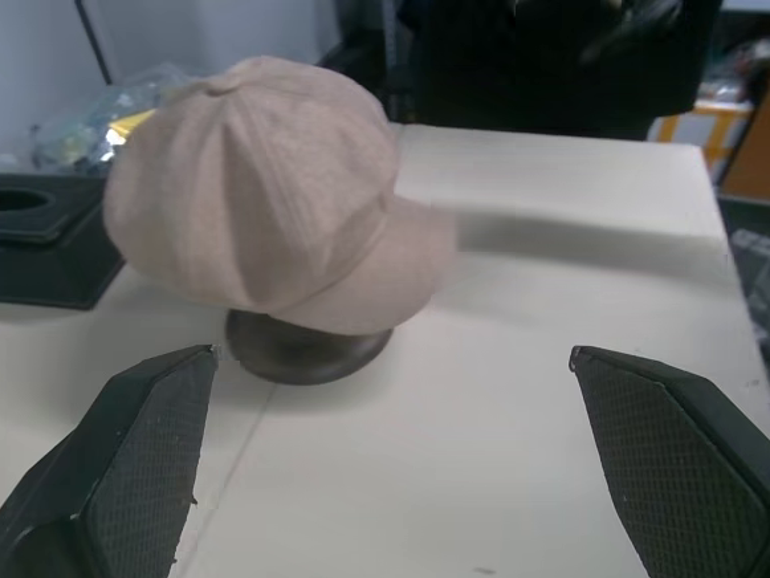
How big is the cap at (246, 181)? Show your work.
Physical size ≈ 22.6 cm
Edges: (122, 151), (453, 231)
Size in pixels = √((453 - 122)² + (231 - 151)²) = 341 px
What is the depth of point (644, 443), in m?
0.079
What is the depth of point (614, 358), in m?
0.091
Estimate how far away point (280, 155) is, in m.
0.287
